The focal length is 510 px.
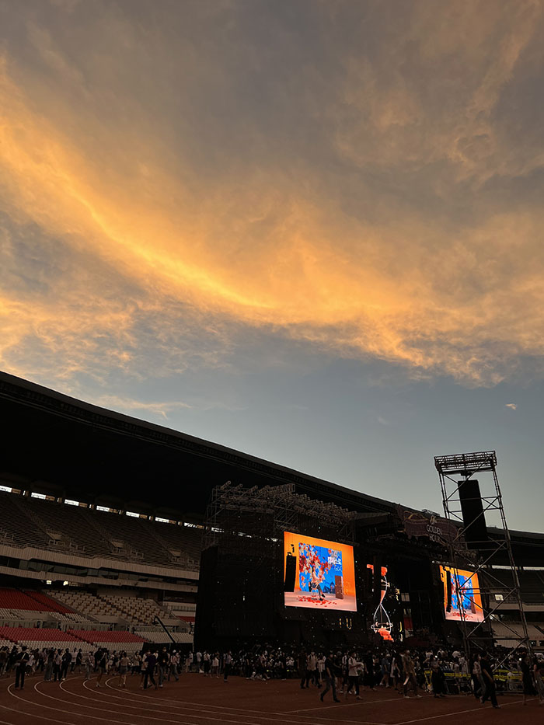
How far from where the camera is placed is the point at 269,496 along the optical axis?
36.0m

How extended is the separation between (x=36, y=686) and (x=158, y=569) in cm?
2996

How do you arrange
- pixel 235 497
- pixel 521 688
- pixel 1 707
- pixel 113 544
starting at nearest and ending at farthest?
pixel 1 707
pixel 521 688
pixel 235 497
pixel 113 544

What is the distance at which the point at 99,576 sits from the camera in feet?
157

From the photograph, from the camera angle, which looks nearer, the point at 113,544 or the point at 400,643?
the point at 400,643

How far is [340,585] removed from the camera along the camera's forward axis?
37406 mm

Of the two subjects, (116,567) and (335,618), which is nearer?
(335,618)

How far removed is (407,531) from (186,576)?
2320cm

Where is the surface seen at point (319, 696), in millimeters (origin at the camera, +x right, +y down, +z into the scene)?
(1713, 12172, 18500)

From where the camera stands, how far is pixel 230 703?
16.0 meters

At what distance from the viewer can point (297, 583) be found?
1318 inches

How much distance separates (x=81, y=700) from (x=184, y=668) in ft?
59.6

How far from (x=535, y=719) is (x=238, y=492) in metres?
25.0

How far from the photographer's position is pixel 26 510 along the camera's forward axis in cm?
4894

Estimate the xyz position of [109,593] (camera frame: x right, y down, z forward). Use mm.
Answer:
(-15937, 22594, 49719)

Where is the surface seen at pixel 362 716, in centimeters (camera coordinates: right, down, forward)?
(235, 918, 1316)

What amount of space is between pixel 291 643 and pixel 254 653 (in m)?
2.65

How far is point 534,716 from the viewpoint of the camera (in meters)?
13.6

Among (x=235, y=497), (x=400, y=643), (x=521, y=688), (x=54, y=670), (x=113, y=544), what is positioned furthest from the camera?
(x=113, y=544)

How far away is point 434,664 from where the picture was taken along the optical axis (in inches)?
797

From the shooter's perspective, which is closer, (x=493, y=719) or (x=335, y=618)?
(x=493, y=719)

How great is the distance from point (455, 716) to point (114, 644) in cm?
3102

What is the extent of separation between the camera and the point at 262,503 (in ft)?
119
